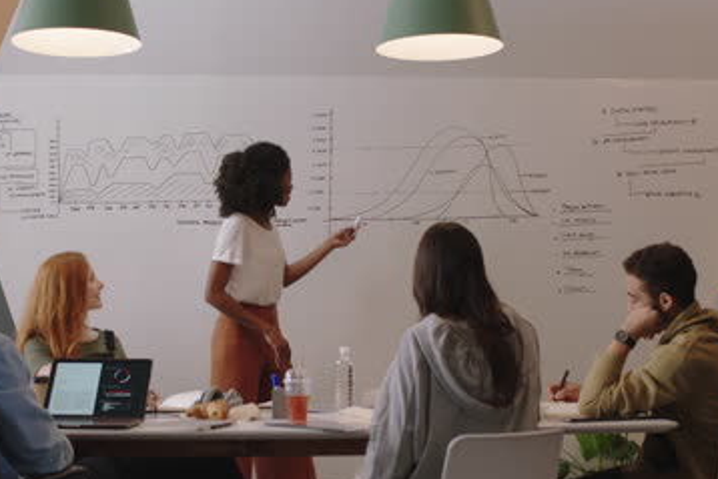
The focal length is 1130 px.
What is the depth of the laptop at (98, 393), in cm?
308.0
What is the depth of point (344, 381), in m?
4.914
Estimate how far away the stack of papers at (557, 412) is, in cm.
331.1
